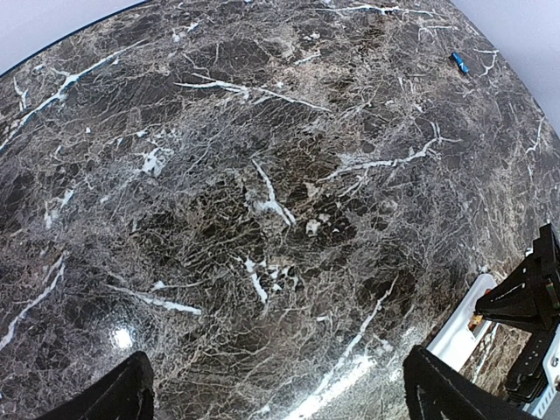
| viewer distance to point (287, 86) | 0.311 metres |
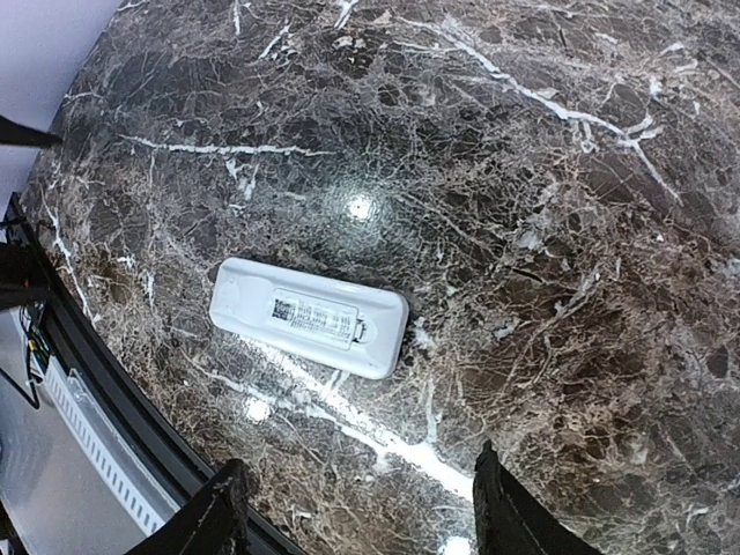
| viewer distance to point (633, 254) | 0.179 metres |
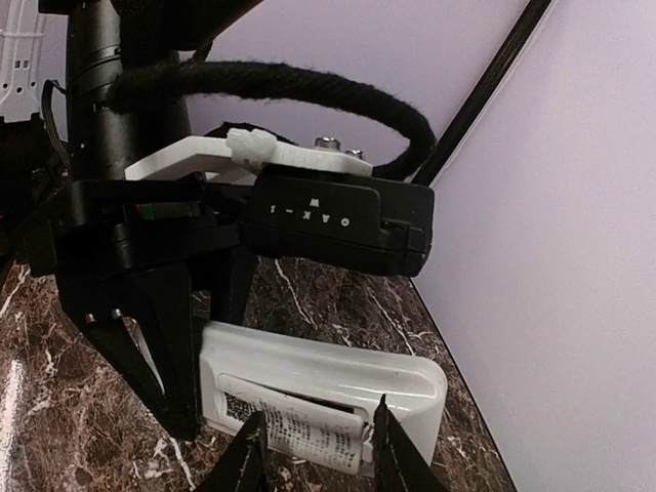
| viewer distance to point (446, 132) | 0.747 metres |
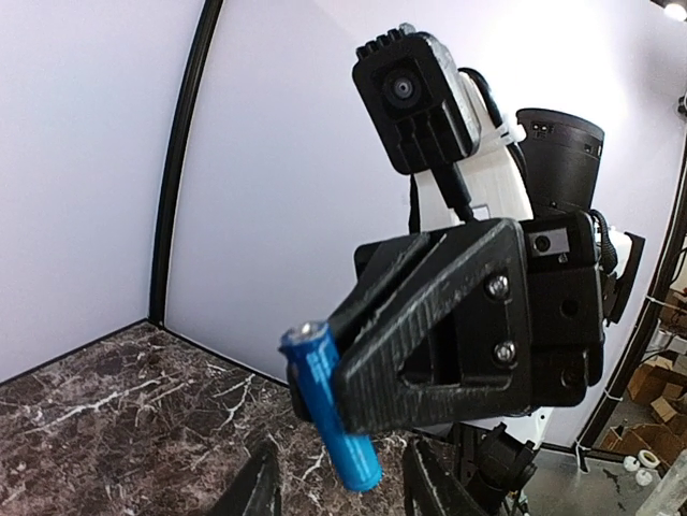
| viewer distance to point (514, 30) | 0.517 metres |
